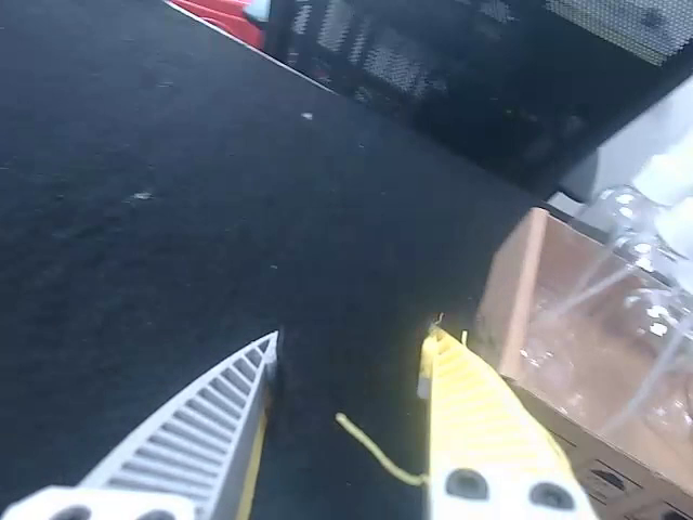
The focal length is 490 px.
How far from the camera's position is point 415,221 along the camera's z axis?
0.334 meters

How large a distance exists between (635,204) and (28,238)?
29.4 centimetres

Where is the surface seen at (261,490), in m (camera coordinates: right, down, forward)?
(-0.028, 0.092, 0.191)

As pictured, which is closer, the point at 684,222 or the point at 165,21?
the point at 684,222

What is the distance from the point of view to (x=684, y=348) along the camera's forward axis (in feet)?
0.648

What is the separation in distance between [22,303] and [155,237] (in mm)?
66

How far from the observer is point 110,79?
31.8 cm

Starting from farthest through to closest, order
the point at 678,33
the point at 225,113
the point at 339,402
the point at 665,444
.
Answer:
the point at 678,33 → the point at 225,113 → the point at 665,444 → the point at 339,402

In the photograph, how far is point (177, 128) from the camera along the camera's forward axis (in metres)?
0.310

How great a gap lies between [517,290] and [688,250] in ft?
0.235

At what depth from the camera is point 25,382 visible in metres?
0.186

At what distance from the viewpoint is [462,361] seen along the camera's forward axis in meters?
0.119

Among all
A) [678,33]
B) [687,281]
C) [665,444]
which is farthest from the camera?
[678,33]

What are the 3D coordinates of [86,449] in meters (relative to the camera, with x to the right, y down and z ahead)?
(-0.090, 0.071, 0.179)

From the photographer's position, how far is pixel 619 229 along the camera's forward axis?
25.9 cm

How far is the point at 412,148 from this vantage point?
0.393 meters

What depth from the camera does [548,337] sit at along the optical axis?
0.300 meters

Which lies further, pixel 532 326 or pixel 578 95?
pixel 578 95

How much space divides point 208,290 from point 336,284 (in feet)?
0.231

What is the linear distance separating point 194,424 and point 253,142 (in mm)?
258

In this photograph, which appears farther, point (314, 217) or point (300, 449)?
point (314, 217)

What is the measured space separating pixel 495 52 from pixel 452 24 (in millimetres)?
53

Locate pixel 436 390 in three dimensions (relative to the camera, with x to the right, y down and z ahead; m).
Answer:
(0.022, 0.030, 0.108)
